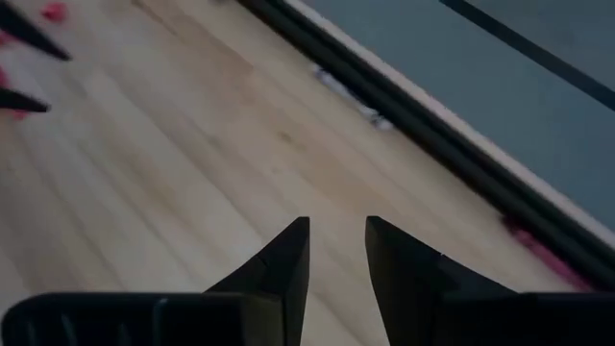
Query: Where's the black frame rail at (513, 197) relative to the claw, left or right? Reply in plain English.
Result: Right, that's it.
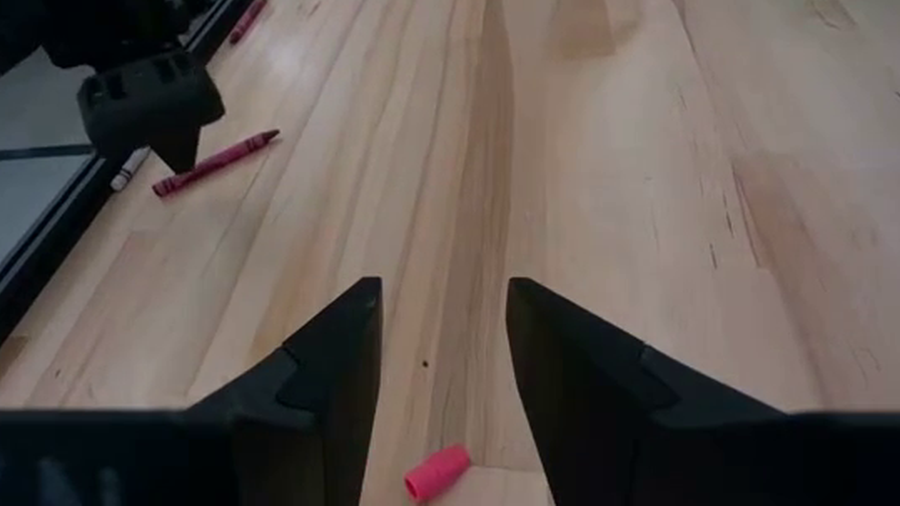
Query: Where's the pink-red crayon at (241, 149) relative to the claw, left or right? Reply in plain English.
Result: Left, that's it.
